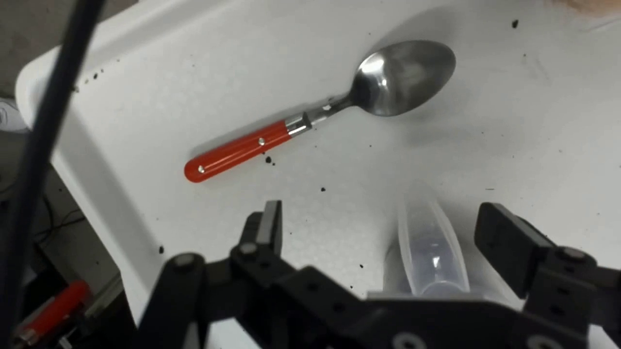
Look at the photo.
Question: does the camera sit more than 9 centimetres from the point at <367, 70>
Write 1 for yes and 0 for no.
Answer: 1

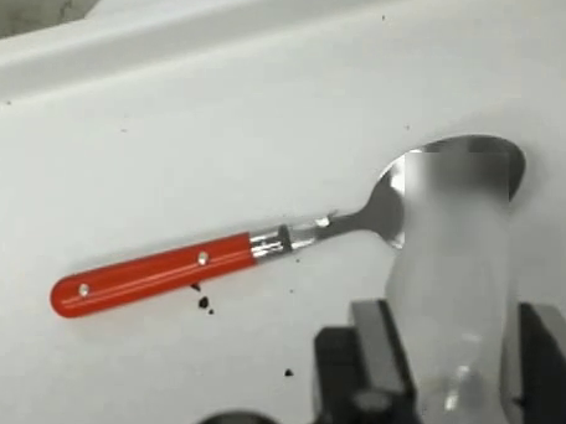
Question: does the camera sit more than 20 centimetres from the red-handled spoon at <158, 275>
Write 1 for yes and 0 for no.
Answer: 1

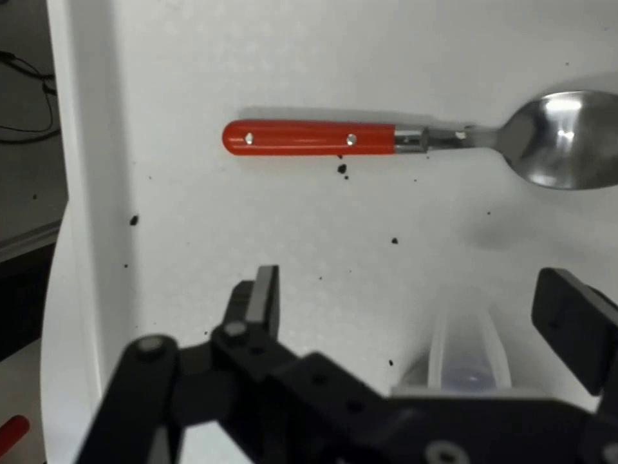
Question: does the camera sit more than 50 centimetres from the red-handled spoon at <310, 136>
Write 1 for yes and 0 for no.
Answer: 0

